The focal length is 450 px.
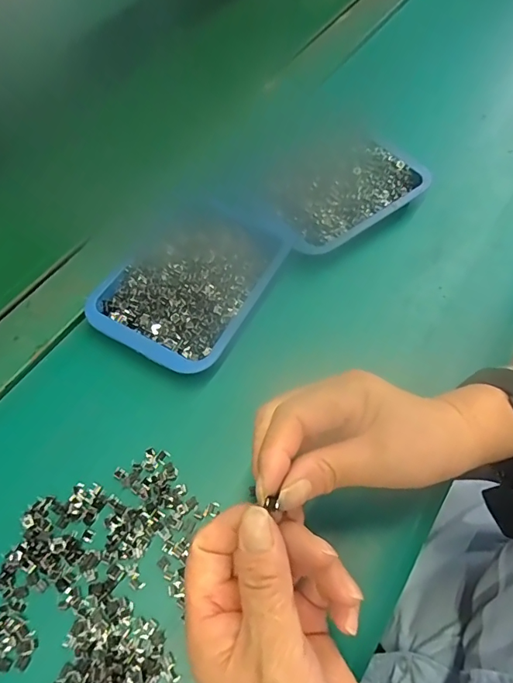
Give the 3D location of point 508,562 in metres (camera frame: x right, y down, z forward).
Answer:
(0.161, 0.142, 0.289)

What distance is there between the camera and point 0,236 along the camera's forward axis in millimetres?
519

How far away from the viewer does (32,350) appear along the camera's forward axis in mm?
353

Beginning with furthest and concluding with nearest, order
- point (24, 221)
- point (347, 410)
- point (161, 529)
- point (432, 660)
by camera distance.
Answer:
point (24, 221), point (432, 660), point (161, 529), point (347, 410)

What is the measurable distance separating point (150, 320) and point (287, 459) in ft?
0.588

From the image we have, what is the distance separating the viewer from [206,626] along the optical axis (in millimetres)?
192

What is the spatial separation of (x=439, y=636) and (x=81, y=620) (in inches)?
10.13

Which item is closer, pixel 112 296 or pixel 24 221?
pixel 112 296

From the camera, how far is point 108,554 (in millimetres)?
283

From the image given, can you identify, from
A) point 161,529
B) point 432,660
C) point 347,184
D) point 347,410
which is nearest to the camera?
point 347,410

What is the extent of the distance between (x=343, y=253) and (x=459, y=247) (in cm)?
11.0

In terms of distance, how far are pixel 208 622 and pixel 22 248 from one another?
19.26 inches

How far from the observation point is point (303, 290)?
0.370 m

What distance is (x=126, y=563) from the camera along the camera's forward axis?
0.281 m

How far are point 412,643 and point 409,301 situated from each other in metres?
0.267

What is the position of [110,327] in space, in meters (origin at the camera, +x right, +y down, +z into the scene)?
(-0.111, -0.010, 0.344)

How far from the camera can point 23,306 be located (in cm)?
37.4

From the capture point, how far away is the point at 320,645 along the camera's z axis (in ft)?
0.703

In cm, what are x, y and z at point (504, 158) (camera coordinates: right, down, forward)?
(43.3, -32.0, 78.8)

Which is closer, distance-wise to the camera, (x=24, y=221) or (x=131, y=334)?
(x=131, y=334)

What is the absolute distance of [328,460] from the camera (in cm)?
21.8

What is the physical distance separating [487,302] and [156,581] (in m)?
0.325

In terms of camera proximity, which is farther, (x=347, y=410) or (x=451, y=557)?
(x=451, y=557)
